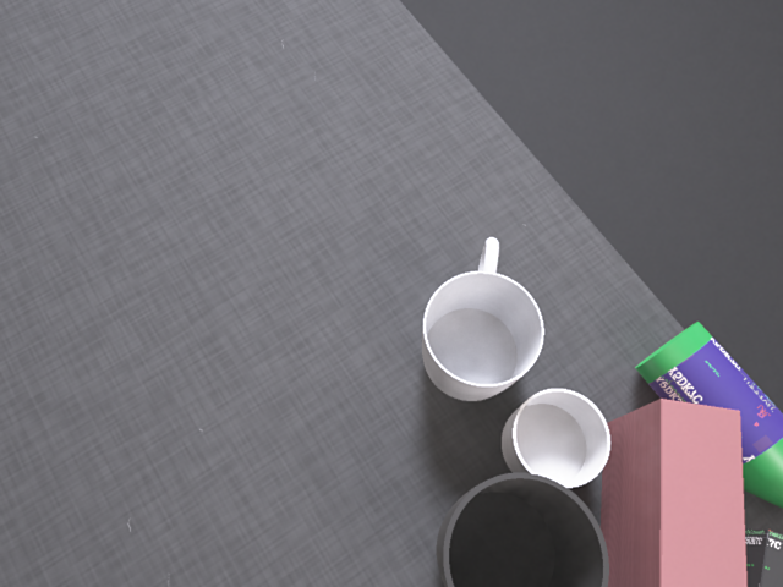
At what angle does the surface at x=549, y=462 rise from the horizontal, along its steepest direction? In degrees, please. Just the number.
0
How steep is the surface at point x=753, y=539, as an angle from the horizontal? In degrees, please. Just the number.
90
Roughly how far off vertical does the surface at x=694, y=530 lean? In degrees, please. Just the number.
90
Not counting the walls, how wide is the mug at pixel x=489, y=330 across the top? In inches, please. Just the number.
3
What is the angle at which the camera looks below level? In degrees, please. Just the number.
70
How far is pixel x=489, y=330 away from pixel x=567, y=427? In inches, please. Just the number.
4
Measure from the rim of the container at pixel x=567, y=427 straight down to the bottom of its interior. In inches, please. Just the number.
2
